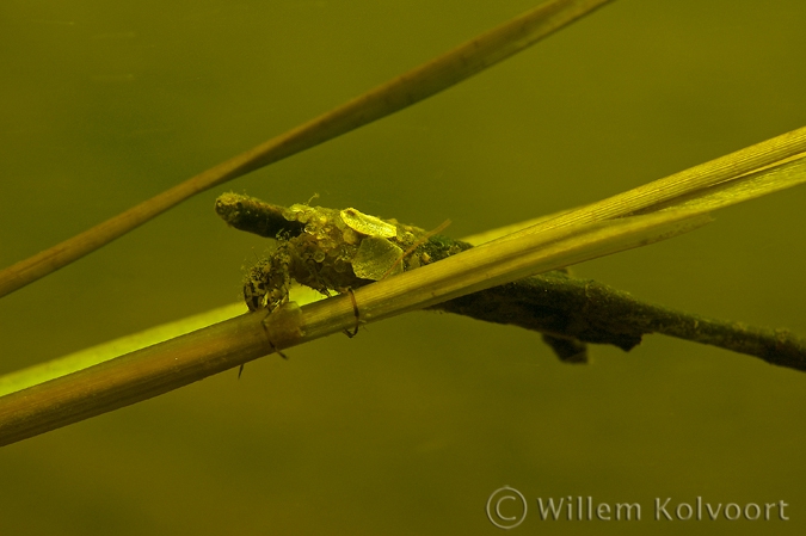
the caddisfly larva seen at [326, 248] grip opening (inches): 0.2
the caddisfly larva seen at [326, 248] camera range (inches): 1.7
